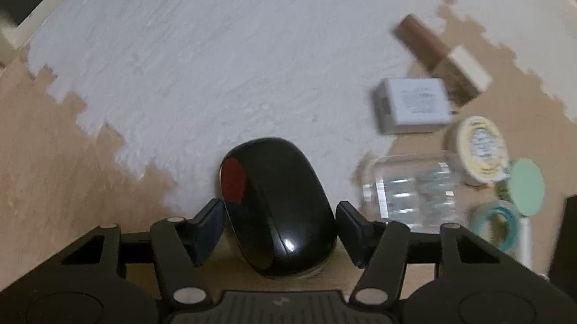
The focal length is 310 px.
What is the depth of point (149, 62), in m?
0.21
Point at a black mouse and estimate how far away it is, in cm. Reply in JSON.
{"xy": [280, 214], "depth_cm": 13.2}
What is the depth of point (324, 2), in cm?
23.8
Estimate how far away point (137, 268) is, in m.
0.16
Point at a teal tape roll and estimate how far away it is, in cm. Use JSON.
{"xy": [502, 208], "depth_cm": 17.6}
